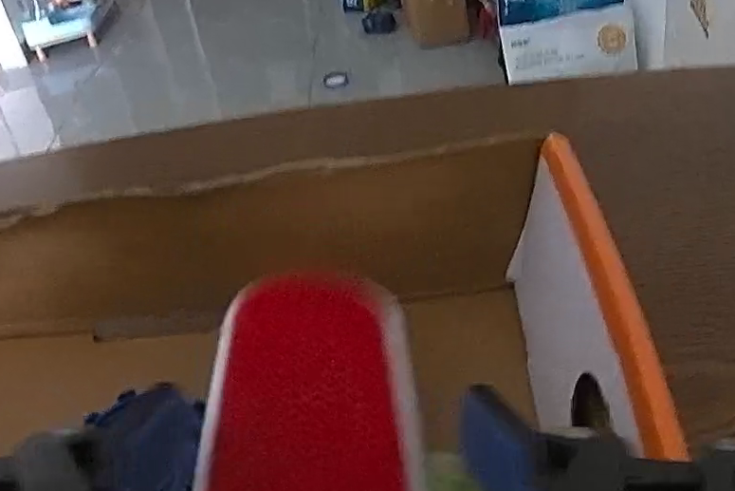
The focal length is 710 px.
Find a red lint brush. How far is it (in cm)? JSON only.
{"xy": [311, 447], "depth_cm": 11.9}
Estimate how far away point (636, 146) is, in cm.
32.5
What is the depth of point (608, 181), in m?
0.309
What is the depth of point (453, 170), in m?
0.237
